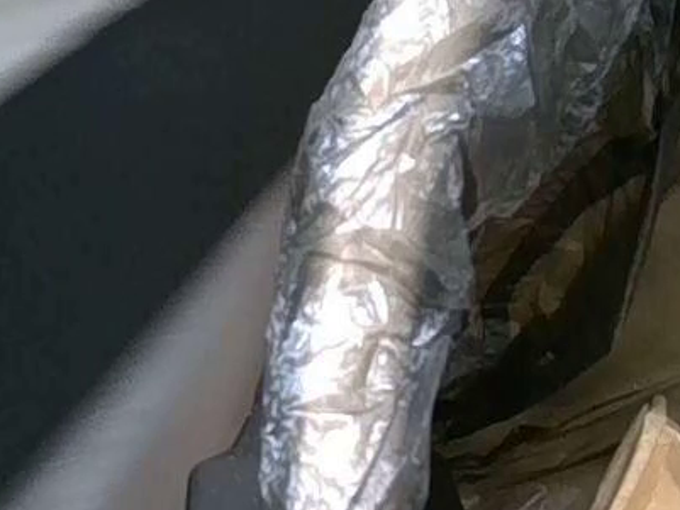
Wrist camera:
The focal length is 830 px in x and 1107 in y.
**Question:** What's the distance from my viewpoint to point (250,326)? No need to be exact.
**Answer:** 0.29 m

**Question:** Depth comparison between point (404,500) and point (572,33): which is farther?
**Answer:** point (572,33)

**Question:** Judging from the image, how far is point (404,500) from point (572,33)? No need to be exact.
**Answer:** 0.06 m

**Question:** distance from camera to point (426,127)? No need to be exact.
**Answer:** 0.11 m

